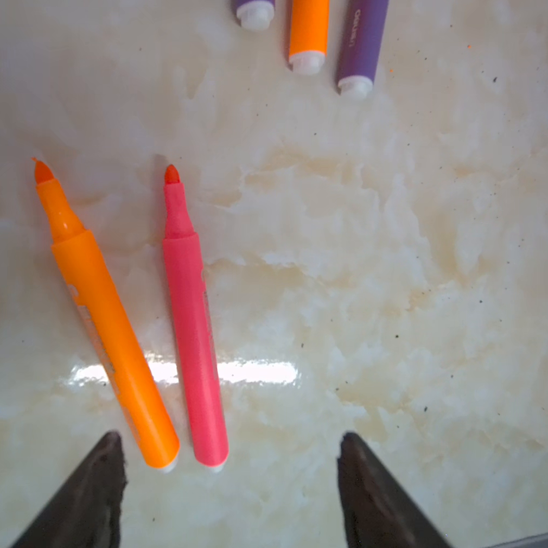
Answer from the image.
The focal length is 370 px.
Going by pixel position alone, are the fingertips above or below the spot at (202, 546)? above
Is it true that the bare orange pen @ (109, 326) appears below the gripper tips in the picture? no
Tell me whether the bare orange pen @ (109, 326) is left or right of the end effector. left
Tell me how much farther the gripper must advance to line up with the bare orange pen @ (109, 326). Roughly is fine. 5 cm
